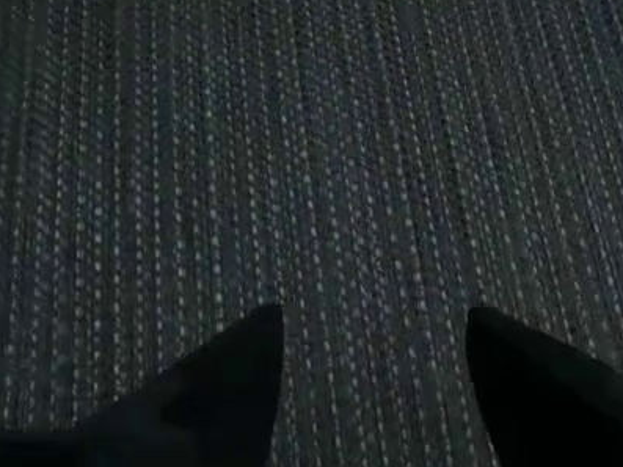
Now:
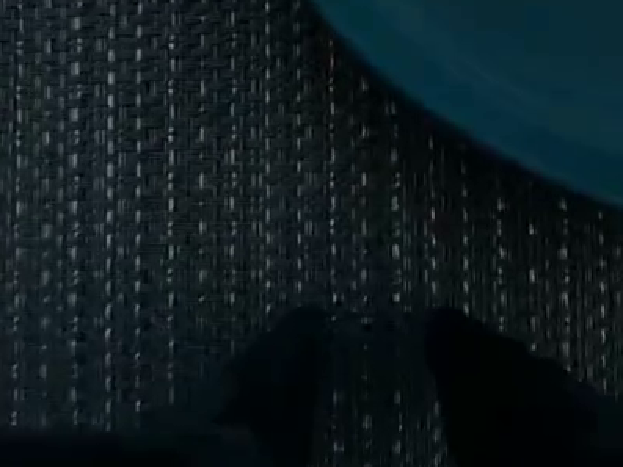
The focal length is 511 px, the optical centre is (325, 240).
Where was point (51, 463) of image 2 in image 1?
on the gripper
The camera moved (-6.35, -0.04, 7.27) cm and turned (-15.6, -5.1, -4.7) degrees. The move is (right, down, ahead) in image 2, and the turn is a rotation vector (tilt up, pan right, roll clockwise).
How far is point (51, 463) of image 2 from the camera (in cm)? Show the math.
Same point in image 1: it moves with the camera, so can't triangulate
Estimated depth ≈ 3.5 cm
